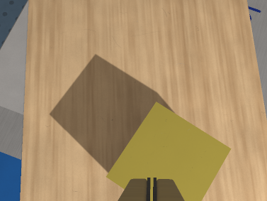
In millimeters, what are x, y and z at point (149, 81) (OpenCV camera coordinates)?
(15, -18, 296)

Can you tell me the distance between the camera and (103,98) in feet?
0.962

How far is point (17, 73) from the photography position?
305 millimetres

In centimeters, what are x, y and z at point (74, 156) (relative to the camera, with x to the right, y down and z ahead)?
(-5.1, 4.8, 28.0)

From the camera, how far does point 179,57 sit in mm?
301

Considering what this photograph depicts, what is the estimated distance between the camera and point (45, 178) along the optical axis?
27.6 cm

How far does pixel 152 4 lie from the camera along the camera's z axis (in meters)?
0.318

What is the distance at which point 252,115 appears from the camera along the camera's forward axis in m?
0.282

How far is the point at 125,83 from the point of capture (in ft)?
0.972

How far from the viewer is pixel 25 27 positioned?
0.318 metres

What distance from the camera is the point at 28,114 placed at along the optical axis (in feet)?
0.960

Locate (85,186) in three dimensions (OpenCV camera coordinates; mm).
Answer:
(-41, 73, 272)
